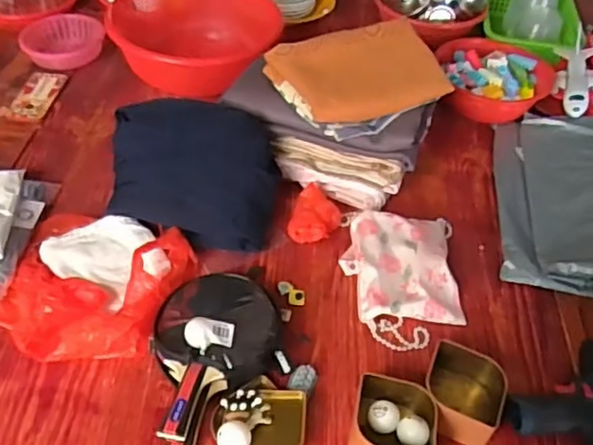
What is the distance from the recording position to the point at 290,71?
1062 mm

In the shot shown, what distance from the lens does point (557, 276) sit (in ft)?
3.148

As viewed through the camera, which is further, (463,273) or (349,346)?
(463,273)

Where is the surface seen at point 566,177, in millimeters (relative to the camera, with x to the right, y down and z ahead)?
(478, -80, 1127)

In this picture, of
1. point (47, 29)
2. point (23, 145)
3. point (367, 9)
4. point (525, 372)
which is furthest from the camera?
point (367, 9)

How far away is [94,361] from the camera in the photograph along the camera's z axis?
2.782 ft

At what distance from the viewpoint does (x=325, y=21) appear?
5.057 ft

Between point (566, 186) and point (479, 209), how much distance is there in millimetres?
162

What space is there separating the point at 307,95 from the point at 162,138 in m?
0.237

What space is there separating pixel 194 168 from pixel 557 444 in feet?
2.081

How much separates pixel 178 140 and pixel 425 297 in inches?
17.27

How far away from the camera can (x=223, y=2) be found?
4.717 ft

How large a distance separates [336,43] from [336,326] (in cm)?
48.3

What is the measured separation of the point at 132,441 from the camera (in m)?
0.772

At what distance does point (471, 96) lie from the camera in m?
1.234

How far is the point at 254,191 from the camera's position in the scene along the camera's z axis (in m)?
1.004

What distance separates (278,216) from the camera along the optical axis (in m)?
1.041

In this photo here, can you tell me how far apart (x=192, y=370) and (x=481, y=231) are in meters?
0.538

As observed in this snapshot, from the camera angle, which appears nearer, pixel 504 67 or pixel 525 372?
pixel 525 372

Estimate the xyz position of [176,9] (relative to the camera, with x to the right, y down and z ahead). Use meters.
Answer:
(-0.272, -0.482, 1.442)

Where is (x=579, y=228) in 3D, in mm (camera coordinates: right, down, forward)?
(465, 10, 1045)

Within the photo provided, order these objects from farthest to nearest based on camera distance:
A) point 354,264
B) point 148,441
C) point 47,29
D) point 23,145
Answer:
1. point 47,29
2. point 23,145
3. point 354,264
4. point 148,441

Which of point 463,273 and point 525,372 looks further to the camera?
point 463,273
